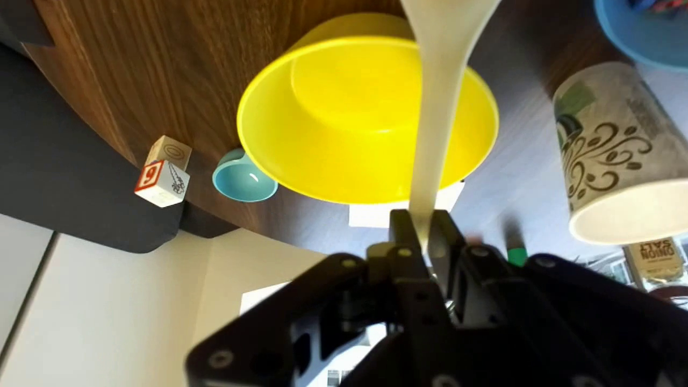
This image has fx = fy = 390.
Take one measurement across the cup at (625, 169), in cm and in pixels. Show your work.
Real size ≈ 13.2 cm
Edges: (612, 62), (635, 242)
Size in pixels = √((635 − 612)² + (242 − 62)²) = 181 px
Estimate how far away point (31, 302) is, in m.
1.273
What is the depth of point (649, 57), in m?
0.201
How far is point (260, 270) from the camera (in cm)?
156.9
